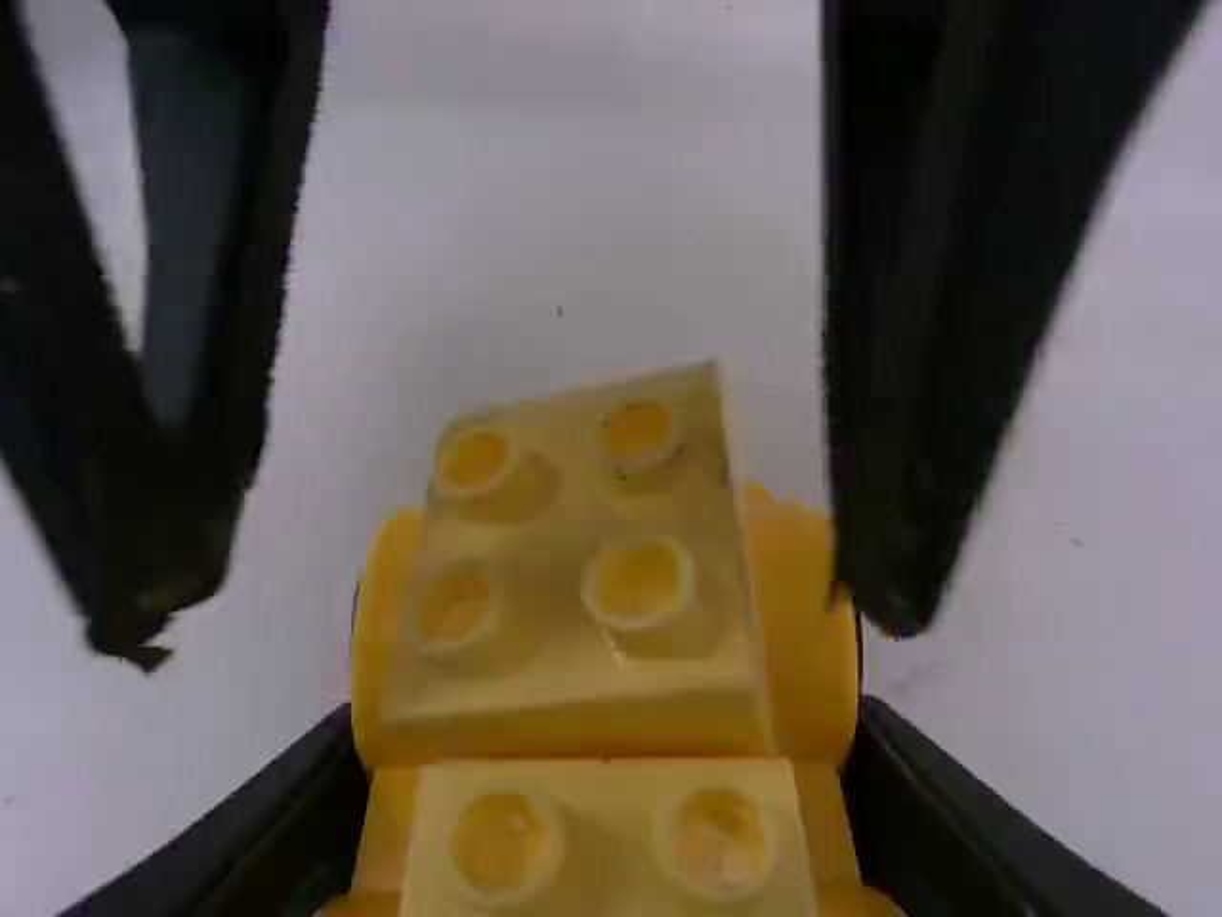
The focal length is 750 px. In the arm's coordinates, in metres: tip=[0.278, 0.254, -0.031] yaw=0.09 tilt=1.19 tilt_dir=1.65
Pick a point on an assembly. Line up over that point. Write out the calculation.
Assembly: at (577, 575)
Going straight down, the gripper lands at: (618, 742)
Offset right in the picture ≈ -0.004 m
Offset up in the picture ≈ 0.002 m
Picture right, in the arm's axes = (cos(yaw), sin(yaw)) = (cos(0.09), sin(0.09)) = (0.996, 0.090)
Picture up, in the arm's axes = (-sin(yaw), cos(yaw)) = (-0.090, 0.996)
Move = offset right × picture right + offset up × picture up = -0.004 × (0.996, 0.090) + 0.002 × (-0.090, 0.996) = (-0.004, 0.002) m
Goal = tip + move = (0.278, 0.254) + (-0.004, 0.002) = (0.274, 0.256) m
Distance to move = √((-0.004)² + 0.002²) = 0.004 m
Lined up before moving (within 0.02 m)? 0.004 < 0.02, so yes
